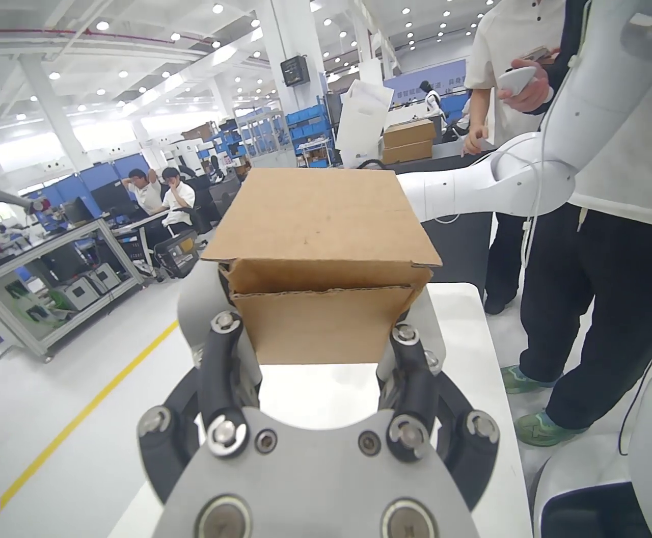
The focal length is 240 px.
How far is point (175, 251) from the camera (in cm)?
283.8
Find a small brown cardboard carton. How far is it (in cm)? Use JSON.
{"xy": [322, 258], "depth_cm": 8.5}
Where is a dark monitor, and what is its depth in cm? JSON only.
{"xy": [75, 210], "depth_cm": 260.8}
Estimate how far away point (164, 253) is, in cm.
274.8
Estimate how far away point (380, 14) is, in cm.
565.3
